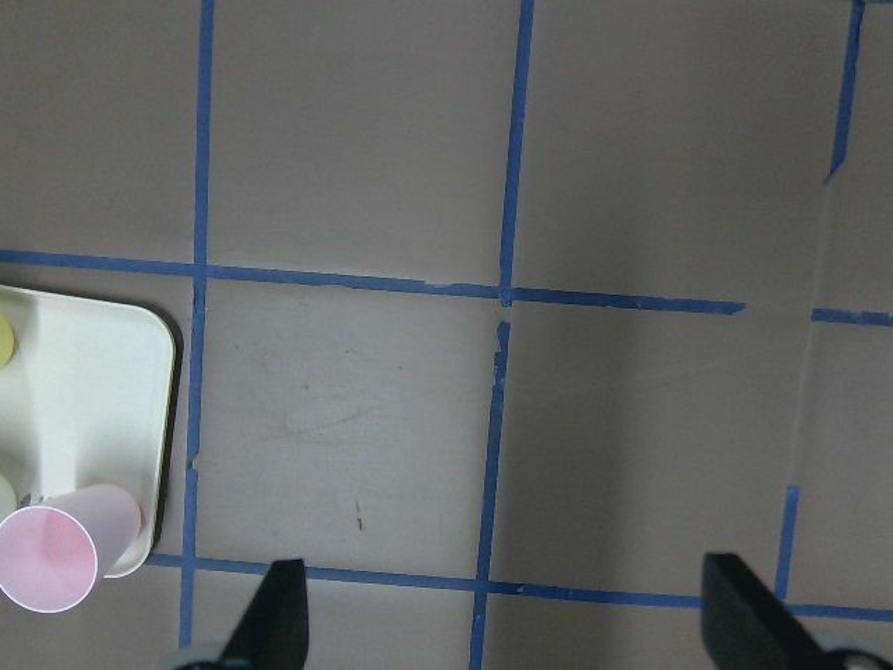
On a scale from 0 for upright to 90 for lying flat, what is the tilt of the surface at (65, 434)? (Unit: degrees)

89 degrees

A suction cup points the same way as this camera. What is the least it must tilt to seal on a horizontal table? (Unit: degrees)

5 degrees

